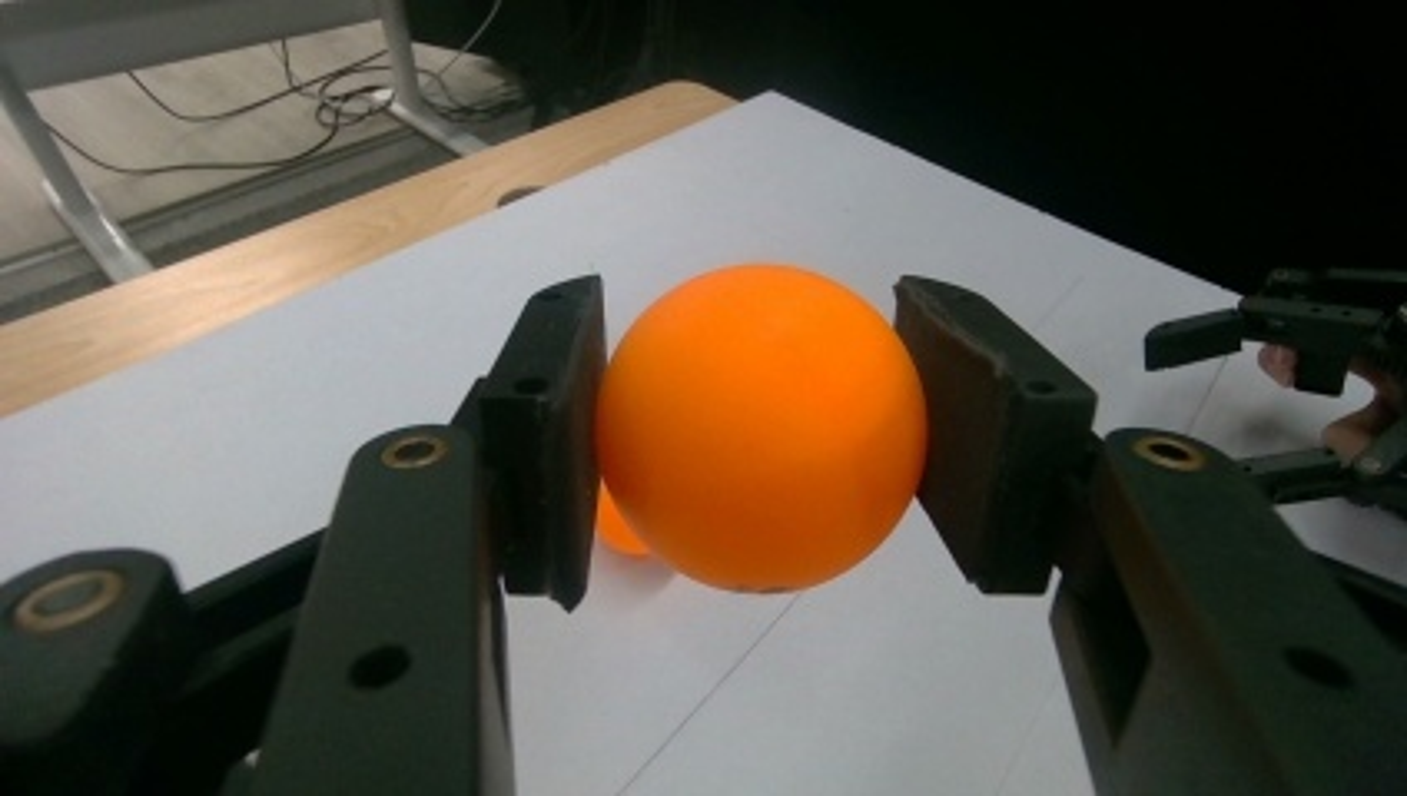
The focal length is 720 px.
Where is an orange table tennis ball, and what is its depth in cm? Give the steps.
Pixel: (758, 409)
Endpoints: (598, 427), (924, 427)
Size in the image = 924 - 598 = 326 px
Physical size: about 4.3 cm
Distance from the camera = focal length * physical size / size in the image = 720 * 4.3 / 326 = 9.5 cm
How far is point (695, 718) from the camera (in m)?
0.247
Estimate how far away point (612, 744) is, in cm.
23.9
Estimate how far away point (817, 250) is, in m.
0.459
